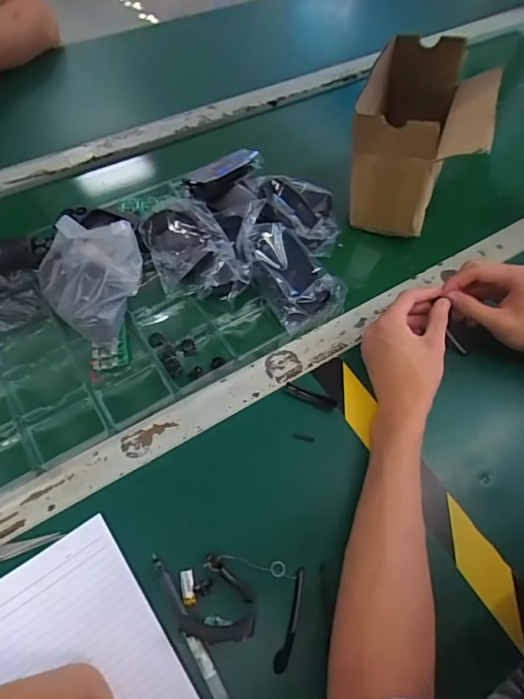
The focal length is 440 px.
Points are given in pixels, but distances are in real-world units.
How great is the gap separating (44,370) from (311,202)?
390 millimetres

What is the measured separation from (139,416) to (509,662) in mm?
374

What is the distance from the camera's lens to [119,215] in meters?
0.56

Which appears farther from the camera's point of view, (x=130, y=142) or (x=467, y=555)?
(x=130, y=142)

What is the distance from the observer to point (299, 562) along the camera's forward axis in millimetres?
374

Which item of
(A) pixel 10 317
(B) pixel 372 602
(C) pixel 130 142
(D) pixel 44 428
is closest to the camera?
(B) pixel 372 602

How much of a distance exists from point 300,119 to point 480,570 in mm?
718

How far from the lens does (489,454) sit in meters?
0.43

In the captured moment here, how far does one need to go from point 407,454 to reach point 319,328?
17.5 cm

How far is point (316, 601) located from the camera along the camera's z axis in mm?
355

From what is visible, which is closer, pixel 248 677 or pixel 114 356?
pixel 248 677

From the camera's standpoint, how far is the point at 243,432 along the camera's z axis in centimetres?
43.0

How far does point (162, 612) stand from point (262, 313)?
313 millimetres

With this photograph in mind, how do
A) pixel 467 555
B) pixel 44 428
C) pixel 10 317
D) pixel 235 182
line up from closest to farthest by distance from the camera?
1. pixel 467 555
2. pixel 44 428
3. pixel 10 317
4. pixel 235 182

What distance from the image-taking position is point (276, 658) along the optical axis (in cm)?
33.4

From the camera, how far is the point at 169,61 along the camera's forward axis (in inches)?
39.38

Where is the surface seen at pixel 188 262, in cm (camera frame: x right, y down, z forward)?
(-8.2, -9.7, 48.8)

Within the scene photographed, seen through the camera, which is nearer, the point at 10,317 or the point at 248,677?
the point at 248,677

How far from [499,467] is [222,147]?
629mm

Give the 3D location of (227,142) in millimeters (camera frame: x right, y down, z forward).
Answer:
(-59, -348, 733)

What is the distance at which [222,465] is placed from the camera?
1.370ft

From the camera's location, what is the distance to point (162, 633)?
341 mm

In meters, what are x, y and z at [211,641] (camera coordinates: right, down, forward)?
(-0.039, 0.224, 0.335)
